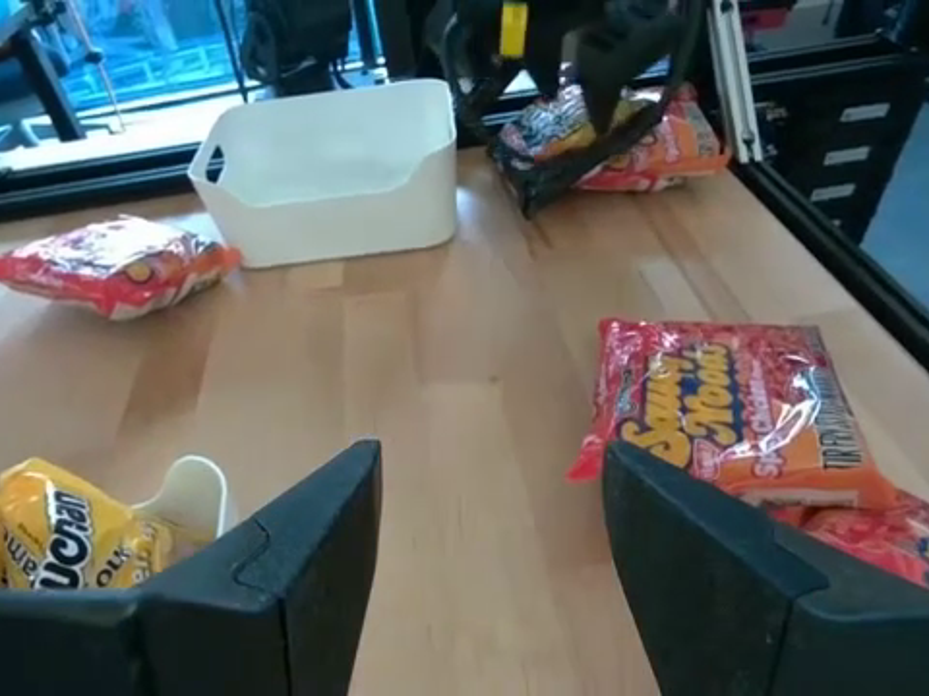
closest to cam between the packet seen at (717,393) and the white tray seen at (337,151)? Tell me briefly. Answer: Going with the packet.
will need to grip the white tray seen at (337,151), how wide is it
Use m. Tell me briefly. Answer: Close to 0.185 metres.
